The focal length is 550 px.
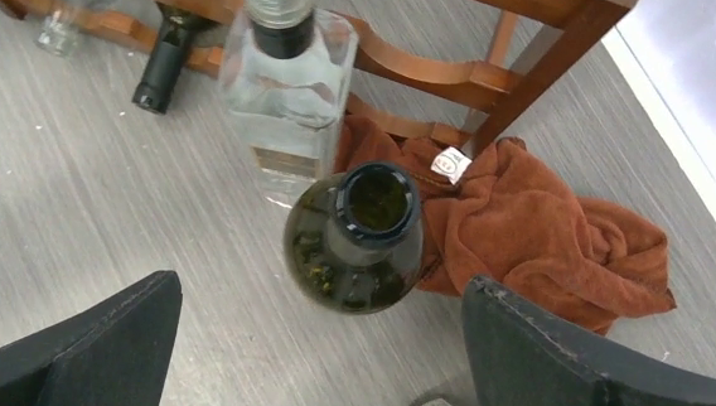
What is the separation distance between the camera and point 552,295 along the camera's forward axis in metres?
0.43

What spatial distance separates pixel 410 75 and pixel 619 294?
0.23 m

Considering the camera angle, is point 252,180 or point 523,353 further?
point 252,180

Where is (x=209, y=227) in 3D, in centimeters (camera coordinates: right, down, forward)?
(-12.5, 2.1, 45.5)

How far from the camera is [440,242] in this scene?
42.4 cm

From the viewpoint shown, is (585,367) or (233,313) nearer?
(585,367)

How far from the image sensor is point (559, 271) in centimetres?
40.5

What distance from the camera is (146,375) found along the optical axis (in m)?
0.12

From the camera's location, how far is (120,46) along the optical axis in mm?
472

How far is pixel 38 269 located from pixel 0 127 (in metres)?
0.13

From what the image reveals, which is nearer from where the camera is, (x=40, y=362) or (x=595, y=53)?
(x=40, y=362)

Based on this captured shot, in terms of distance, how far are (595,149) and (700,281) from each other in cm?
14.1

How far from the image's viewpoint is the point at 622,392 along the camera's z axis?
70 mm

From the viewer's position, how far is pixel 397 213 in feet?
0.56

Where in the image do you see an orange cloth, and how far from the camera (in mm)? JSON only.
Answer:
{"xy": [545, 230], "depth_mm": 421}

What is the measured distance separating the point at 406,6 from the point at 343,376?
33.1 centimetres

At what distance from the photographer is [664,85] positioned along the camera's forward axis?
0.50 metres

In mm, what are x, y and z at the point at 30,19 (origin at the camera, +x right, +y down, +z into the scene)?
(-296, -166, 478)
